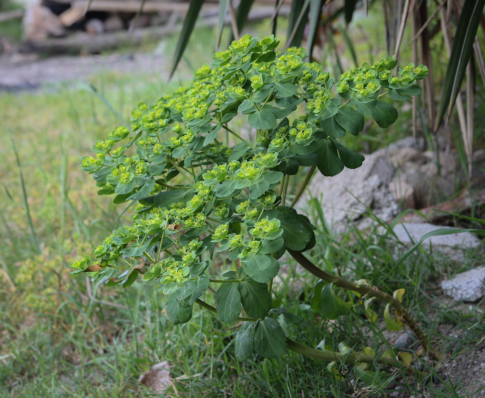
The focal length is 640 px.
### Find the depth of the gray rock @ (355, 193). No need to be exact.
It's 56 centimeters away.

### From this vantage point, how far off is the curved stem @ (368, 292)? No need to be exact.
40 centimeters.

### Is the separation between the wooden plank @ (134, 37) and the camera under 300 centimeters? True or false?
True

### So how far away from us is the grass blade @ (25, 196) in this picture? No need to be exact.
Roughly 52 centimeters.

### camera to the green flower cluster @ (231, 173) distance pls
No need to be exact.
Estimated at 36 centimeters.

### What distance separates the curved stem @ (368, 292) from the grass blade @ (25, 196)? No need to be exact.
Best guess: 29 centimeters.

